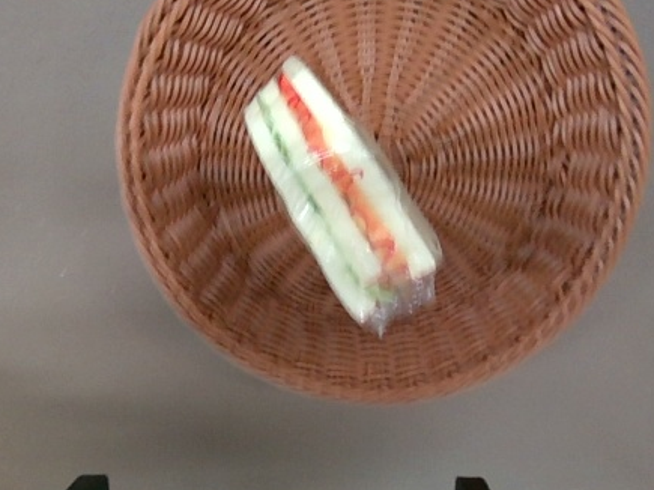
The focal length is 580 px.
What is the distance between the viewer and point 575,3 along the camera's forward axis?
0.978 ft

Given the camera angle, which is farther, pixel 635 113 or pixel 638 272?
pixel 638 272

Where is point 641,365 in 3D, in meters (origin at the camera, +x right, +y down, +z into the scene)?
(0.231, 0.089, 0.419)

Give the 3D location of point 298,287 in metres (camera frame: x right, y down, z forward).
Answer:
(-0.019, 0.030, 0.395)

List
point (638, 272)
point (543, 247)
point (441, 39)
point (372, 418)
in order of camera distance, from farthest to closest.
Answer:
point (372, 418), point (638, 272), point (543, 247), point (441, 39)

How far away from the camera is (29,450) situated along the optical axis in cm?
46.3

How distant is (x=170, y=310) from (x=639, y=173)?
312 mm

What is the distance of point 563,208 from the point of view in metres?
0.356

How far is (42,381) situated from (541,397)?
0.382 m

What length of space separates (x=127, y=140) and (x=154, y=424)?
0.237 metres

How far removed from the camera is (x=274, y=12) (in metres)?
0.344

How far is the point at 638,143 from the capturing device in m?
0.313

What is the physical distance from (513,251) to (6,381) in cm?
38.8

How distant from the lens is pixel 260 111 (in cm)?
33.4

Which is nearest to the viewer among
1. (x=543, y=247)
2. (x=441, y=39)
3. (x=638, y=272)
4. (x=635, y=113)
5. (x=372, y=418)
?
(x=635, y=113)

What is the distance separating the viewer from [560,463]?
44.8 centimetres

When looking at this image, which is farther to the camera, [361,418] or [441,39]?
[361,418]

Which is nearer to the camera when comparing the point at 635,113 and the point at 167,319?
the point at 635,113

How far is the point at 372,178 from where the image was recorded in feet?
0.945

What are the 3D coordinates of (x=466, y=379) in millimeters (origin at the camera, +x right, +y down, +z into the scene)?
(89, 86, 365)

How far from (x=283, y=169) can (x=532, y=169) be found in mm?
158

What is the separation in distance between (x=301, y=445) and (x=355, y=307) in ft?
0.734

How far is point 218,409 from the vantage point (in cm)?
44.5
